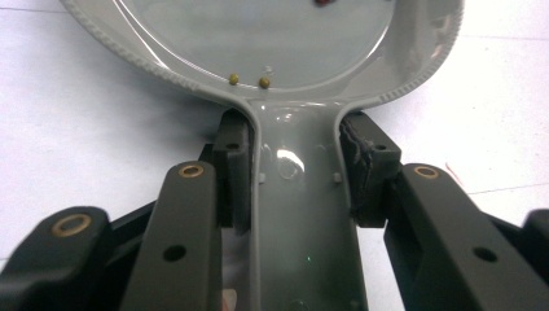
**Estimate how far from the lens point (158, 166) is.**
Around 10.4 cm

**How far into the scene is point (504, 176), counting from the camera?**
Around 14.1 cm

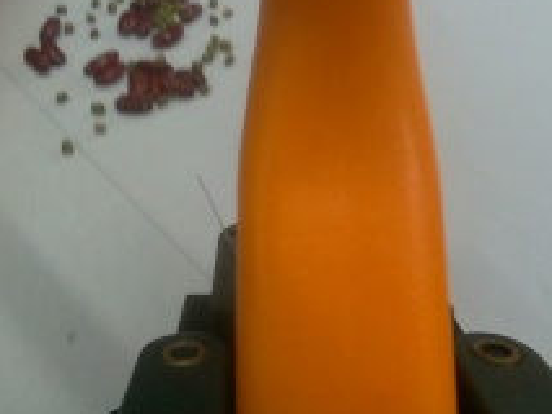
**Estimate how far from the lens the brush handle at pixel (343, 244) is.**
Around 6.9 cm

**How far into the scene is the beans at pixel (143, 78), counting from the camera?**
Around 23.9 cm

